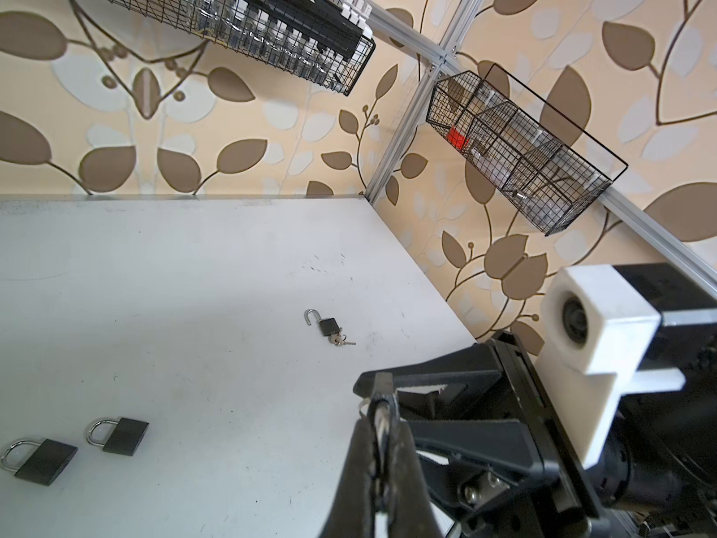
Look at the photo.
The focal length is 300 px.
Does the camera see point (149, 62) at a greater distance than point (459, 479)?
yep
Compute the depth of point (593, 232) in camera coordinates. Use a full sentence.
The camera's distance to point (593, 232) comes out to 22.9in.
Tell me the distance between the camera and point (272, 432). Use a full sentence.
Point (272, 432) appears at a camera distance of 16.8in.
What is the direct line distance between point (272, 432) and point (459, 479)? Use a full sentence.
Point (459, 479) lies at a distance from point (272, 432) of about 13.4in.
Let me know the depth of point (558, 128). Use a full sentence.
Point (558, 128) is at a depth of 23.2in.
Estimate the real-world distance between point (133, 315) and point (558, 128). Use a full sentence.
Point (558, 128) lies at a distance from point (133, 315) of about 32.1in.
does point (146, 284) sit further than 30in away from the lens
nope
